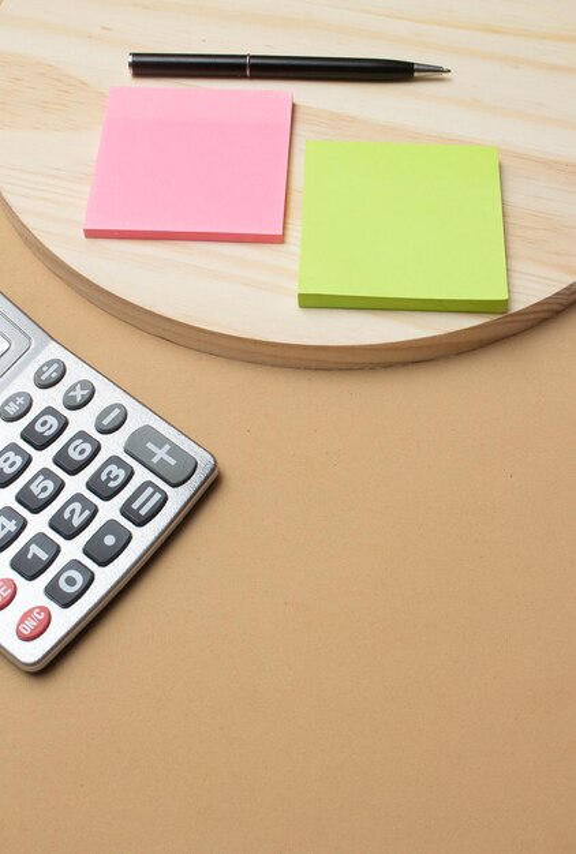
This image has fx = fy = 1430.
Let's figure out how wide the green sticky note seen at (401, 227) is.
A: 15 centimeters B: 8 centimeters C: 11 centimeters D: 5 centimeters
B
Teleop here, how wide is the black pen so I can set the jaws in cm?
1 centimeter
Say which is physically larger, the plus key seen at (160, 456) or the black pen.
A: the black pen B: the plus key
A
